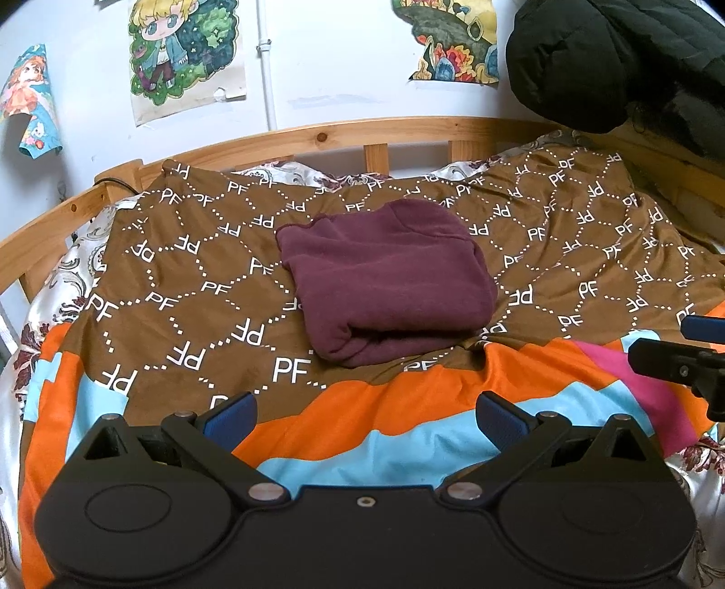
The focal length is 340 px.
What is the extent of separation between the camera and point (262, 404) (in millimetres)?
264

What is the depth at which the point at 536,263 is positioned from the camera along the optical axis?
428mm

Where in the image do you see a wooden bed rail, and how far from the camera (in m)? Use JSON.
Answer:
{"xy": [317, 136], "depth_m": 0.590}

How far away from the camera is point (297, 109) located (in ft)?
1.997

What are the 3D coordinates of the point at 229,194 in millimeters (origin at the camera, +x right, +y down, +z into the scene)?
(-209, -176, 460)

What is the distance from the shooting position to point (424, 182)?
56.0 centimetres

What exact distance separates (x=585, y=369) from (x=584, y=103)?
0.464 metres

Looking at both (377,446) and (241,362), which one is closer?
(377,446)

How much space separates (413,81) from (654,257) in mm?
595

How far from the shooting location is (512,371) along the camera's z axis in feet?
0.866

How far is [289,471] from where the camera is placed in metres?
0.194

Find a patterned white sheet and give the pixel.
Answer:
(68,263)

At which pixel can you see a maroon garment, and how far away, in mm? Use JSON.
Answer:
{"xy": [387, 283], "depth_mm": 314}

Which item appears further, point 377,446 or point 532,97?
point 532,97

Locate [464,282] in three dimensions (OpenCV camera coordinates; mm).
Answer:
(93, -27, 313)

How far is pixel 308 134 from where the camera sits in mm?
584

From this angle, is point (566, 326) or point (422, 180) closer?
point (566, 326)

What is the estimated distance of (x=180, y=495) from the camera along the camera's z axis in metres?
0.052

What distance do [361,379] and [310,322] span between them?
2.59 inches

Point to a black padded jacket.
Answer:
(611, 59)

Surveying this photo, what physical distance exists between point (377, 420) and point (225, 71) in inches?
27.75
